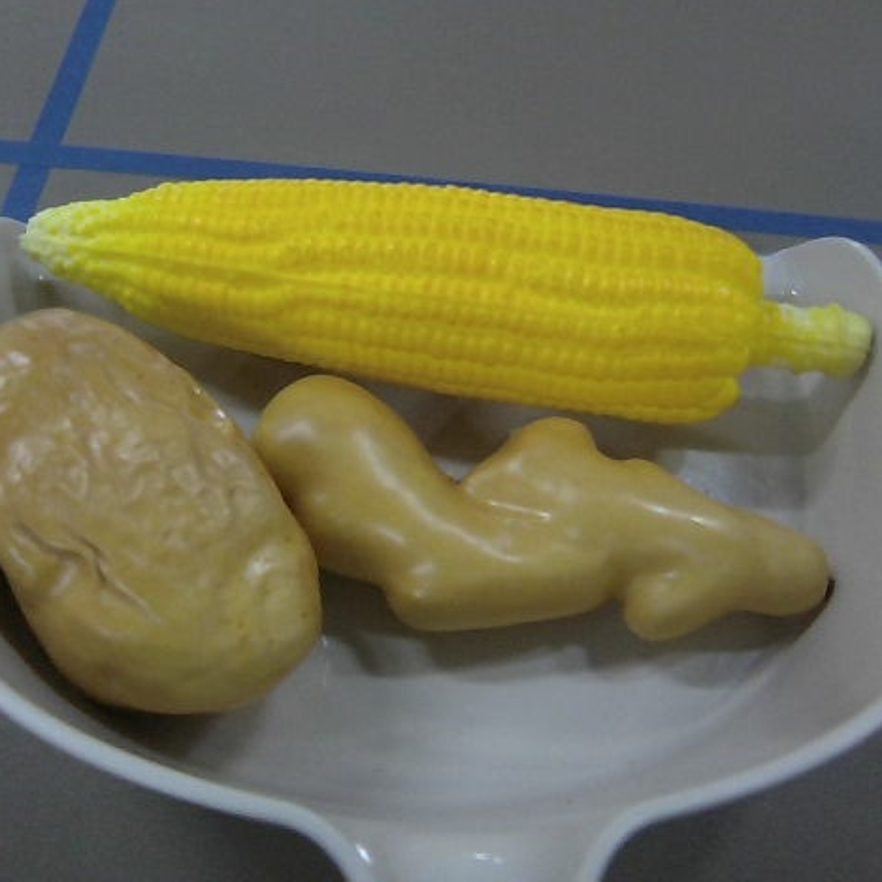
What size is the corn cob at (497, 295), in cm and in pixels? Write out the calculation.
Physical size: about 20.1 cm
Endpoints: (24, 232), (867, 345)
Size in pixels = sqrt((867 - 24)^2 + (345 - 232)^2) = 851 px
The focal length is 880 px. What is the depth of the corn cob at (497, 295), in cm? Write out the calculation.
Depth = focal length * physical size / size in pixels = 880 * 20.1 / 851 = 20.8 cm
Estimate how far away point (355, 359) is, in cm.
19.8
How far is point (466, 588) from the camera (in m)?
0.172
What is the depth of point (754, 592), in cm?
18.1
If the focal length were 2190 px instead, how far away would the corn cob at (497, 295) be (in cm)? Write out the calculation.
Depth = focal length * physical size / size in pixels = 2190 * 20.1 / 851 = 51.7 cm
